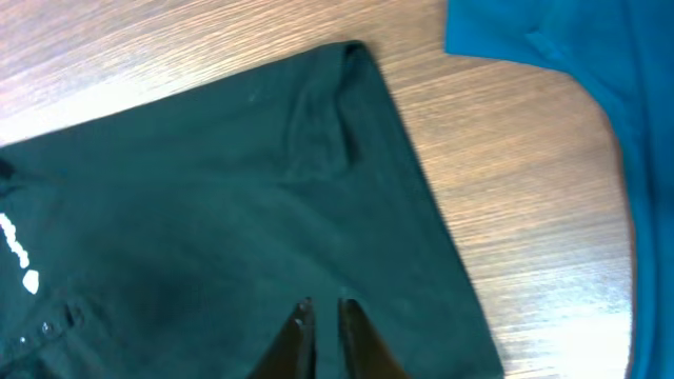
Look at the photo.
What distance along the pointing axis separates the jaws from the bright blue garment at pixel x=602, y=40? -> 0.198 m
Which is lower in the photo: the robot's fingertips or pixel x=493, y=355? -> pixel x=493, y=355
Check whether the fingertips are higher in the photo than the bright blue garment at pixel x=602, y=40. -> no
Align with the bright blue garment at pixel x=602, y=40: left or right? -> right
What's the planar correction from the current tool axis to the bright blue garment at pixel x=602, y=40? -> 0.195 m right, 0.067 m up
